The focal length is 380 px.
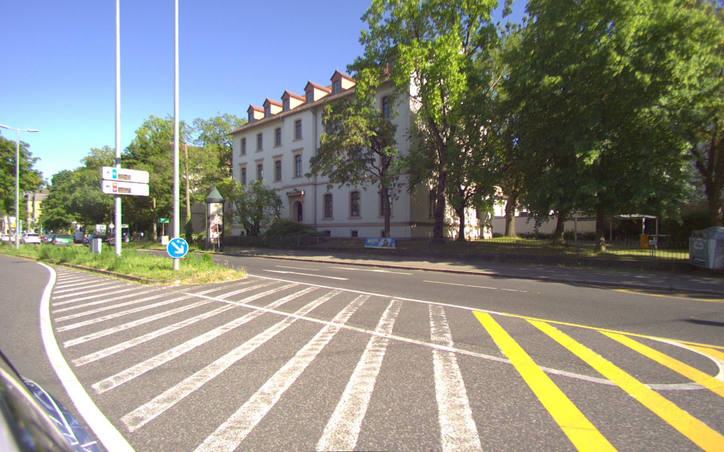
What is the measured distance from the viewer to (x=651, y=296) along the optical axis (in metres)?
9.39

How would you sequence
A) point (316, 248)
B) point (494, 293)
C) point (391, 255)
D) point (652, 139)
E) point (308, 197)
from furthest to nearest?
point (308, 197) → point (316, 248) → point (391, 255) → point (652, 139) → point (494, 293)

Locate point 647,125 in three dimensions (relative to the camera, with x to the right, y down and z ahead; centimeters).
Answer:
(1140, -379, 1474)

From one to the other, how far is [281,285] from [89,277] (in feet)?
24.6

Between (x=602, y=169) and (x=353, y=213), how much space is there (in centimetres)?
2119

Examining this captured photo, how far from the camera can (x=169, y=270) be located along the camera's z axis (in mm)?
11648

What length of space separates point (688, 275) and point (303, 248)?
23.3m

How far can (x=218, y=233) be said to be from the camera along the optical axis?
32.4 metres

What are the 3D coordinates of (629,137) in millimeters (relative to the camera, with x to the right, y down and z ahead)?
(11766, -3676, 16231)

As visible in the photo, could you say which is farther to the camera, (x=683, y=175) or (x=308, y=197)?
(x=308, y=197)

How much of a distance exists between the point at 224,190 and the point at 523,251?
27591mm

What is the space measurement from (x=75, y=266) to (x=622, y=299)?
1910 centimetres

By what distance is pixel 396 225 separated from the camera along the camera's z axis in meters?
30.3

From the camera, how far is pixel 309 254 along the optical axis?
92.5 feet

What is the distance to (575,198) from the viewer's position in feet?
52.0

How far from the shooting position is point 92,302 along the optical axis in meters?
8.04

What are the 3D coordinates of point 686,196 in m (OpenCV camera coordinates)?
(13.02, -1.11, 14.84)

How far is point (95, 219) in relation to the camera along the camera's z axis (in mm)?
65444

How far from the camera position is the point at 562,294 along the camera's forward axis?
946cm

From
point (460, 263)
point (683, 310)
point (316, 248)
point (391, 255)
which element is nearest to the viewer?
point (683, 310)

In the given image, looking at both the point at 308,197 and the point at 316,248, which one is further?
the point at 308,197

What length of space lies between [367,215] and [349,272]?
17.4m

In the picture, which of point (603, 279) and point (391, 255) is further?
point (391, 255)
